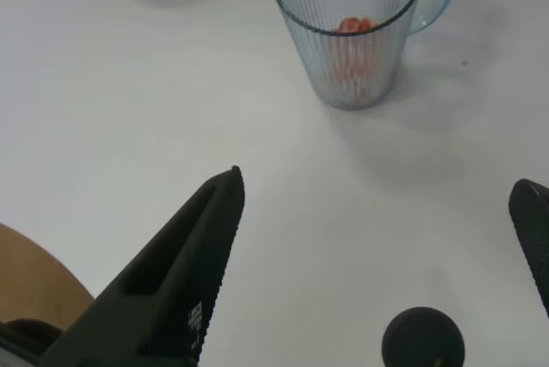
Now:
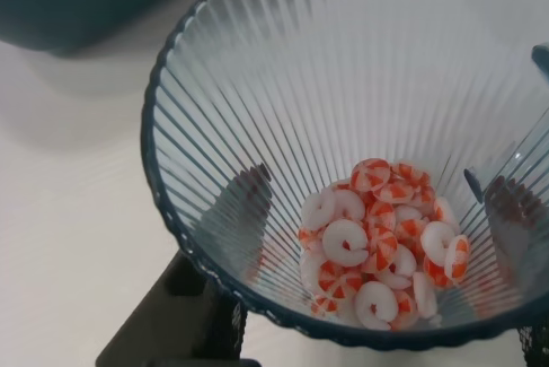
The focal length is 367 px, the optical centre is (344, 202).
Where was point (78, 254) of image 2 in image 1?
[186, 67]
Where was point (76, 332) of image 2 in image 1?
[192, 106]
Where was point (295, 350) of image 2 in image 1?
[306, 115]
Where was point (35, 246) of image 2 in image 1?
[160, 63]
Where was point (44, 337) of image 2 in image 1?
[176, 107]
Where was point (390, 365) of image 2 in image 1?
[352, 122]
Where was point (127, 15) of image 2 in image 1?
out of view
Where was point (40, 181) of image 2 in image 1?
[154, 26]
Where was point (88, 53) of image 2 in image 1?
out of view
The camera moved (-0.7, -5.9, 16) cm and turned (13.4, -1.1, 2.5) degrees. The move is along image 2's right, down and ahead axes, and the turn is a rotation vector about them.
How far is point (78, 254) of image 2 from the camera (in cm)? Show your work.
Match in image 1: (186, 67)
Lens distortion: small
With the camera's turn undone = (186, 67) rotated by (-13.4, 1.1, -2.5) degrees = (199, 165)
Parallax in x = 199 - 78 = 121 px
Pixels from centre = 199 - 344 = -145 px
Depth = (focal length * move right - pixels from centre * move ahead) / parallax = (367 * (-0.7) - (-145) * 16) / 121 = (-256.9 - (-2320)) / 121 = 2063.1 / 121 = 17.1 cm
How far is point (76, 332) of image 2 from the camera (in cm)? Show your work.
Match in image 1: (192, 106)
Lens distortion: small
With the camera's turn undone = (192, 106) rotated by (-13.4, 1.1, -2.5) degrees = (203, 201)
Parallax in y = 201 - 332 = -131 px
Pixels from centre = 201 - 202 = -1 px
Depth = (focal length * move down - pixels from centre * move ahead) / parallax = (367 * (-5.9) - (-1) * 16) / (-131) = (-2165.3 - (-16)) / (-131) = -2149.3 / (-131) = 16.4 cm
